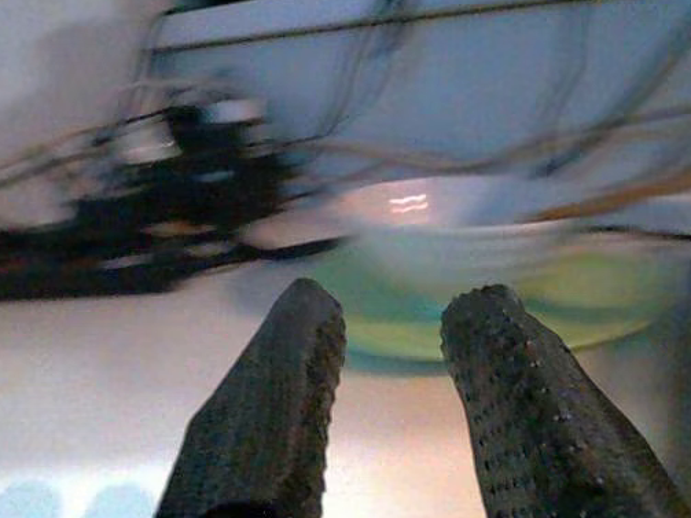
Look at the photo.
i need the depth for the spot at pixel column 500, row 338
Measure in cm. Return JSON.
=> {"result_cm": 8.0}
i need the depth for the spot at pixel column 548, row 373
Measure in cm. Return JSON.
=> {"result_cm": 7.0}
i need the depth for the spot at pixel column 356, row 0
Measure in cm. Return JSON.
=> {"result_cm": 53.5}
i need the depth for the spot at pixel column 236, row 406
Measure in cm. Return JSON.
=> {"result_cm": 6.7}
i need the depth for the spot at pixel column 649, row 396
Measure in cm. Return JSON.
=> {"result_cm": 24.6}
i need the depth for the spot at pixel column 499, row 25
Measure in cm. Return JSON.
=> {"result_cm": 47.8}
